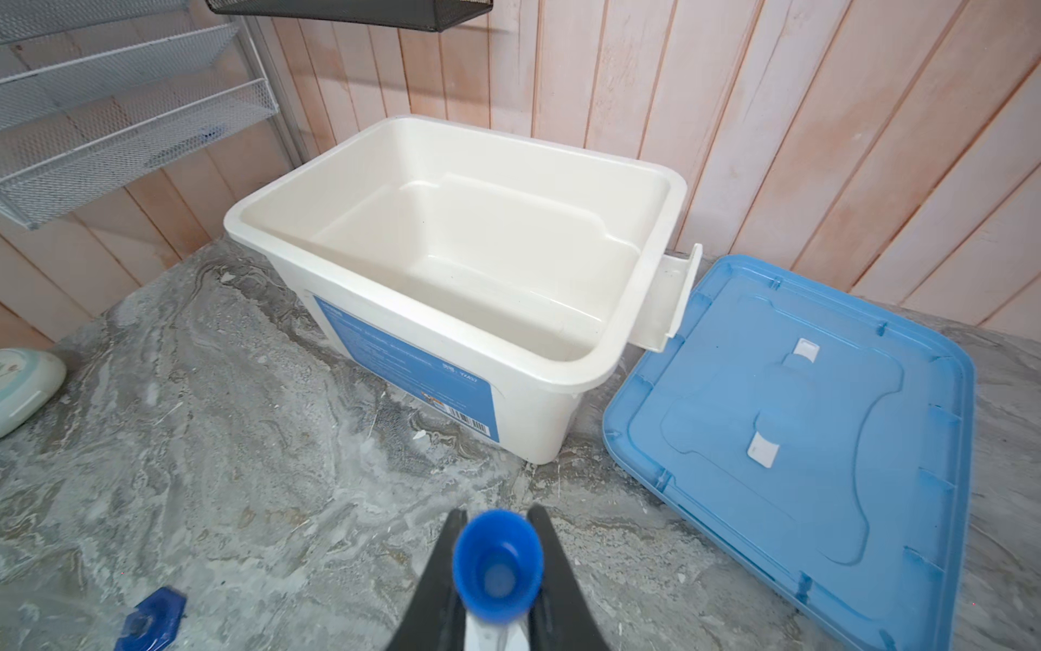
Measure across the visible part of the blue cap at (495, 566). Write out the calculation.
Actual span ≈ 1.6 cm
Edge pixels: (452, 566), (543, 566)
Span in pixels = 543 − 452 = 91 px
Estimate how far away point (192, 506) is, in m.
0.32
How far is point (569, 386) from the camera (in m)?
0.18
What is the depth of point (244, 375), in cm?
40.7
